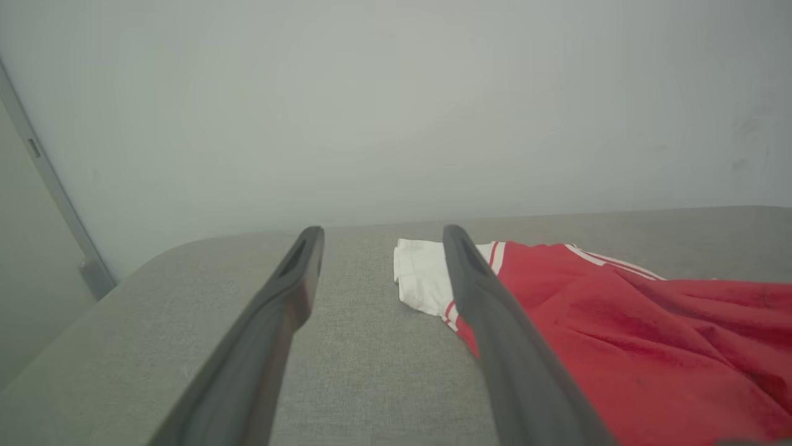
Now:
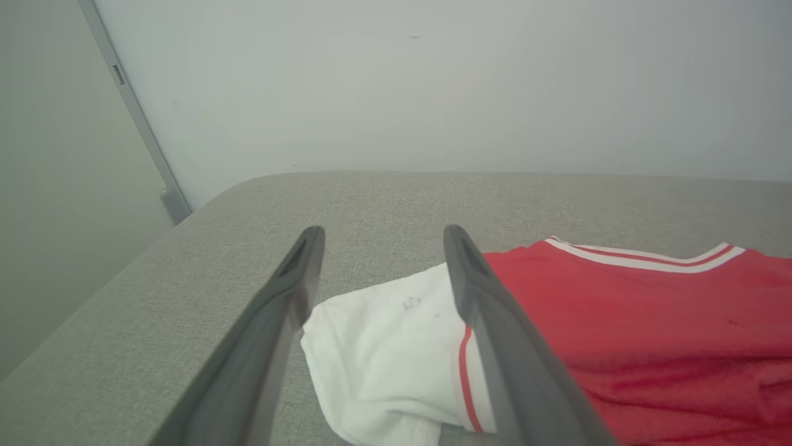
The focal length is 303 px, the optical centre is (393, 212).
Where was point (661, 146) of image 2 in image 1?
[545, 186]
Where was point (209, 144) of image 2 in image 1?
[133, 211]
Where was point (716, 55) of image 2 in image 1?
[573, 113]
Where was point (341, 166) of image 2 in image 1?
[272, 223]
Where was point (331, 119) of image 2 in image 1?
[259, 181]
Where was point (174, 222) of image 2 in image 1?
[96, 294]
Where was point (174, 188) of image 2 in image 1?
[95, 260]
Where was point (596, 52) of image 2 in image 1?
[480, 117]
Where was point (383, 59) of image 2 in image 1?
[304, 127]
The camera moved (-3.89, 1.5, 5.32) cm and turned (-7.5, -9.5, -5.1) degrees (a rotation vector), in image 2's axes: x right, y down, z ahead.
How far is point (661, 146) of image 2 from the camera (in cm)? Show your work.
Same point in image 1: (545, 186)
Lens distortion: too large to triangulate
Estimated depth ≈ 50.0 cm
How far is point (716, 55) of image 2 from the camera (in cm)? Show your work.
Same point in image 1: (573, 113)
Lens distortion: too large to triangulate
Estimated depth ≈ 41.6 cm
